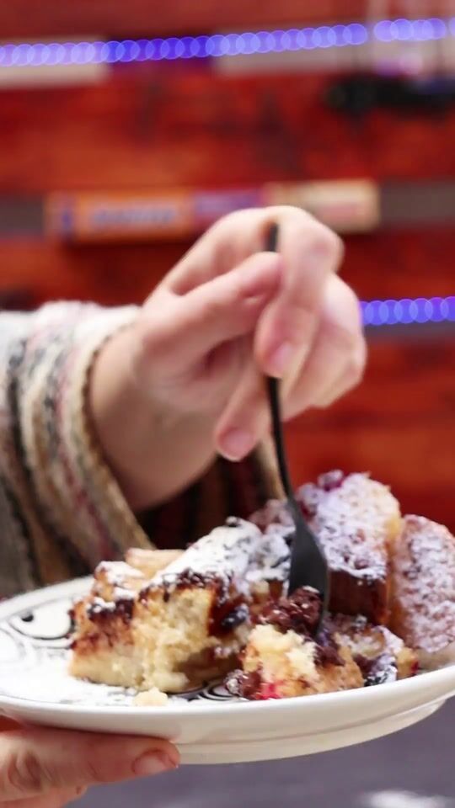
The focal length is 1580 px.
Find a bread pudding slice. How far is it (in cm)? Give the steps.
Location: (178, 612)
Opposite edges: (75, 674), (287, 546)
Span in the image = √((287 − 75)² + (674 − 546)²) = 248 px
Real span ≈ 9.0 cm
Depth = focal length × real span / span in the image = 1580 × 9.0 / 248 = 57.3 cm
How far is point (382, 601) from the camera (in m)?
0.576
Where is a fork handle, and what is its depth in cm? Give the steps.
Location: (279, 437)
Opposite edges: (270, 376), (290, 501)
Span in the image = √((290 − 270)² + (501 − 376)²) = 127 px
Real span ≈ 5.0 cm
Depth = focal length × real span / span in the image = 1580 × 5.0 / 127 = 62.2 cm
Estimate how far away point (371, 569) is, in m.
0.578
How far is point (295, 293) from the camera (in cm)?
64.6
